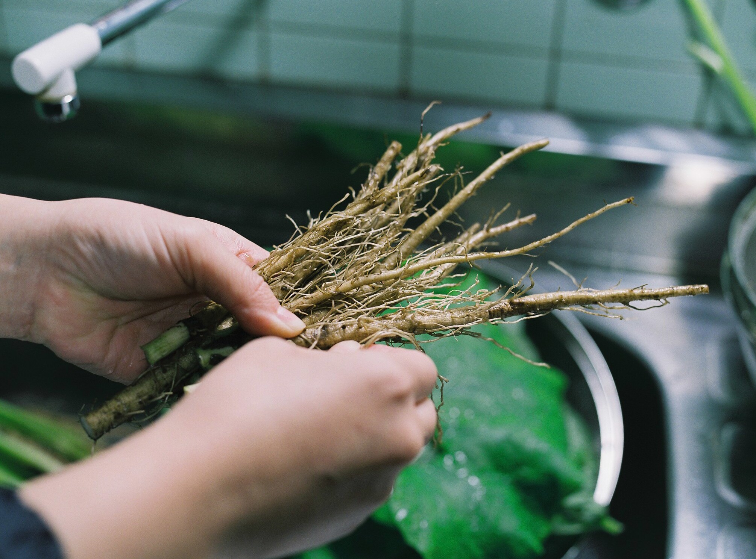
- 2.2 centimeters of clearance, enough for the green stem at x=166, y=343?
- yes
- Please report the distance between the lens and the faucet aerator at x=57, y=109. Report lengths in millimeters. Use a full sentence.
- From the viewpoint of this photo, the faucet aerator at x=57, y=109 is 510 millimeters away.
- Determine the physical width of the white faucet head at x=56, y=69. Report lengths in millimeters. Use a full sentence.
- The width across the white faucet head at x=56, y=69 works out to 33 millimeters.
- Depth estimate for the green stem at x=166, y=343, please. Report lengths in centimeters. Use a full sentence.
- Seen from the camera, the green stem at x=166, y=343 lies at a depth of 45.3 centimeters.
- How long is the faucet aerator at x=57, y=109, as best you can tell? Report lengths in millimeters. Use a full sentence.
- The physical length of the faucet aerator at x=57, y=109 comes to roughly 26 millimeters.
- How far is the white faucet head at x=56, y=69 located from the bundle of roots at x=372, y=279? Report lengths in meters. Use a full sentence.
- Taking depth into account, the white faucet head at x=56, y=69 and the bundle of roots at x=372, y=279 are 0.208 meters apart.
